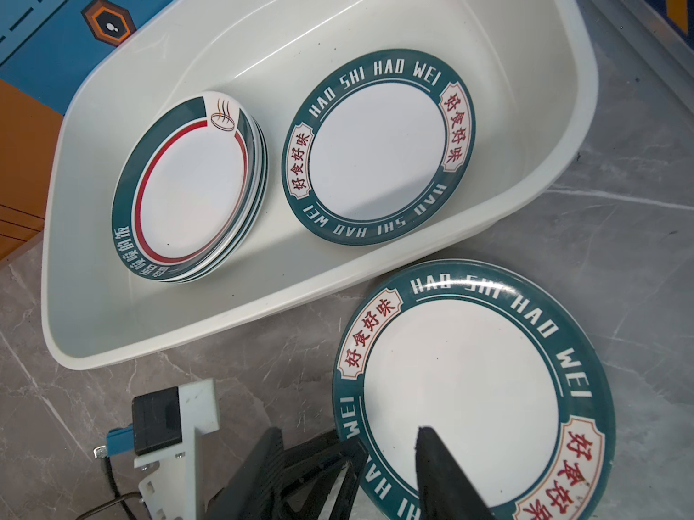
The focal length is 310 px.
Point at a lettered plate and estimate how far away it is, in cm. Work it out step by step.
Pixel: (182, 198)
Edges: (124, 263), (247, 114)
Size in the image = sqrt((247 - 124)**2 + (263 - 114)**2) = 193 px
Physical size ~ 19.6 cm
Distance = focal length * physical size / size in the image = 310 * 19.6 / 193 = 31.5 cm
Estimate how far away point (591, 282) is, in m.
0.216
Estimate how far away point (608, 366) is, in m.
0.203
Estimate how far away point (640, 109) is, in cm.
22.7
